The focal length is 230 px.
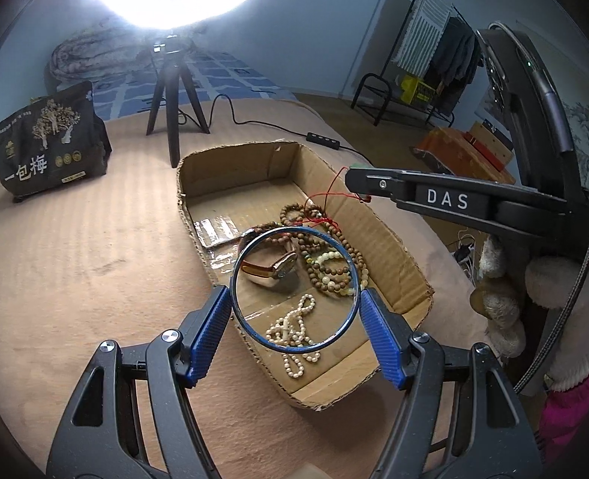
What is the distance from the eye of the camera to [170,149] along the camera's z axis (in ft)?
0.97

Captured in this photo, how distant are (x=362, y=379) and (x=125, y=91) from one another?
2.888 feet

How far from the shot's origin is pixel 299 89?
1.64m

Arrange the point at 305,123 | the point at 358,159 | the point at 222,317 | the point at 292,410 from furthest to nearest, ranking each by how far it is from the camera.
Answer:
the point at 305,123 > the point at 358,159 > the point at 292,410 > the point at 222,317

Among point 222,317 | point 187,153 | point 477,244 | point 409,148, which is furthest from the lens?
point 409,148

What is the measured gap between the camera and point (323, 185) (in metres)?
0.28

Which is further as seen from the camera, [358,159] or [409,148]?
[409,148]

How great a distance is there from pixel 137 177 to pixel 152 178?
0.090ft

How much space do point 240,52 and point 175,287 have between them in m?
1.64

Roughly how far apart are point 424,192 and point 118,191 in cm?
33.7

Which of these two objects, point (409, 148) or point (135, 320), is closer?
point (135, 320)

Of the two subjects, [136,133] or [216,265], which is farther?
[136,133]

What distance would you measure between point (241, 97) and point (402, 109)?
2253 millimetres

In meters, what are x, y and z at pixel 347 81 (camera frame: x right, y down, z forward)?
(0.485, -1.440, 1.722)

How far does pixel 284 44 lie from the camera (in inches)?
48.46

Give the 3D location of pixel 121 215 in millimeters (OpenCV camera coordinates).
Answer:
(-212, -28, 225)

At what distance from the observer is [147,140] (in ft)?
1.06

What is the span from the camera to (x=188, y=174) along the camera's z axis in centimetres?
23.2

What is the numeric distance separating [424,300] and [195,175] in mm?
281

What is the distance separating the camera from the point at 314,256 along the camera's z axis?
252 millimetres

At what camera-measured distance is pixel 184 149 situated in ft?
1.08

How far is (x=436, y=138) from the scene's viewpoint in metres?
1.25

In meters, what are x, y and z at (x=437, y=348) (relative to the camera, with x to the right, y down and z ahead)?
(0.052, 0.040, 0.066)
